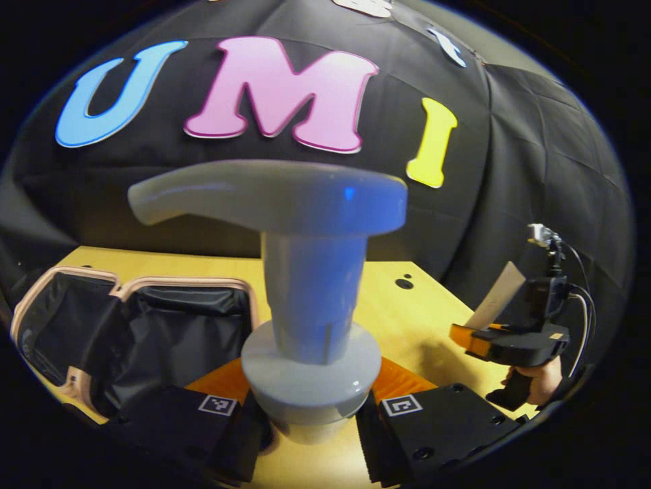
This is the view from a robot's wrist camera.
Find how much deeper pixel (491, 279) is than pixel (446, 134) in this image.
About 15.7 centimeters
What's the depth to pixel (430, 159)?
About 49.1 centimeters
How far is pixel (456, 155) from where the picture was taken?
About 51.1 centimeters
